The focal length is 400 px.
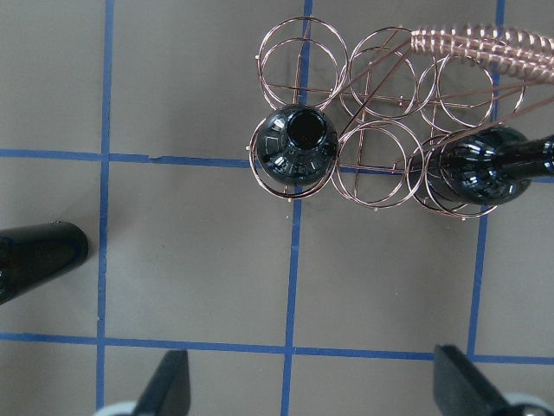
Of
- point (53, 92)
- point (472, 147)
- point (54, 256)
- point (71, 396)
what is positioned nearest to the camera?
point (472, 147)

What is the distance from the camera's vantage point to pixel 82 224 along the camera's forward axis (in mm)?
509

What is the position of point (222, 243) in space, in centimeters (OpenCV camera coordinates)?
(-7.5, 4.8, 51.2)

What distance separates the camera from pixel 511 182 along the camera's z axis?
1.057ft

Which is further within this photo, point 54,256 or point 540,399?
point 540,399

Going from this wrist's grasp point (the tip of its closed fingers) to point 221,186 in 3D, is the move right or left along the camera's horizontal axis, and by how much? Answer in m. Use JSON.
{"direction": "left", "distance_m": 0.088}

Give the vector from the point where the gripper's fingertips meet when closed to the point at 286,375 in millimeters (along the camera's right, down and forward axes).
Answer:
(-4, 164, 366)

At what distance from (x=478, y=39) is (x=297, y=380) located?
468 mm

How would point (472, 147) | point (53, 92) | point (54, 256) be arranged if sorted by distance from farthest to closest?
point (53, 92)
point (54, 256)
point (472, 147)

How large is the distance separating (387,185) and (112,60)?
0.375 meters

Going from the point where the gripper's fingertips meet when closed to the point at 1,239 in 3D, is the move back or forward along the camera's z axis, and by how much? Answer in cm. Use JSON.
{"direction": "forward", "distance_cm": 21.5}

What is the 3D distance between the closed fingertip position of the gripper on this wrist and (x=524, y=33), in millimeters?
167

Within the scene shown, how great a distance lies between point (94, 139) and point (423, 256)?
442 mm

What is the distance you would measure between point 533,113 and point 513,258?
186 millimetres

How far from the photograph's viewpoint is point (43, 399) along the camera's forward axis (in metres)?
0.527

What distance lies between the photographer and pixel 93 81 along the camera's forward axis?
49.4 centimetres

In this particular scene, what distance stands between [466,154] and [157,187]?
1.167 ft

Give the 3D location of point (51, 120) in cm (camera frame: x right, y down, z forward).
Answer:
(-28.7, -10.5, 49.8)

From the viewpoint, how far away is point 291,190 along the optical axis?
19.83 inches

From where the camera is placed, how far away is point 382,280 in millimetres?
516

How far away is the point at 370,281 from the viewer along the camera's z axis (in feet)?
1.694

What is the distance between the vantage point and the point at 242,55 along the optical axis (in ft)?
1.618

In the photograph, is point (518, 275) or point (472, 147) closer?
point (472, 147)

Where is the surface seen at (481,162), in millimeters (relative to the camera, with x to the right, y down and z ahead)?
(165, -35, 329)

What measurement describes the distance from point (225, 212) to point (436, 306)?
0.299 metres

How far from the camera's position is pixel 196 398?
1.732 ft

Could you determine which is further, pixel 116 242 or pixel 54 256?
pixel 116 242
